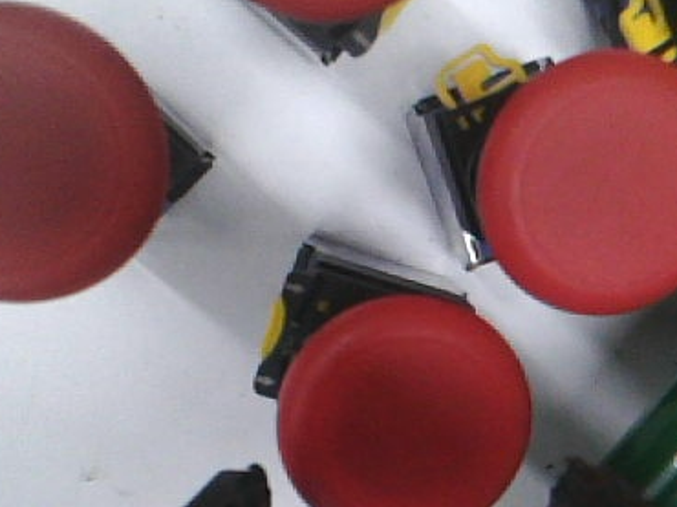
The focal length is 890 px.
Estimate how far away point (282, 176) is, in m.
0.195
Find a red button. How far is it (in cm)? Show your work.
Location: (11, 138)
Edges: (10, 4), (10, 299)
Size in pixels = 299 - 4 = 295 px
Physical size ≈ 3.7 cm
Depth = focal length × physical size / size in pixels = 890 × 3.7 / 295 = 11.2 cm
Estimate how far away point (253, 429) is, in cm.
20.6
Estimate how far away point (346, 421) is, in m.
0.129
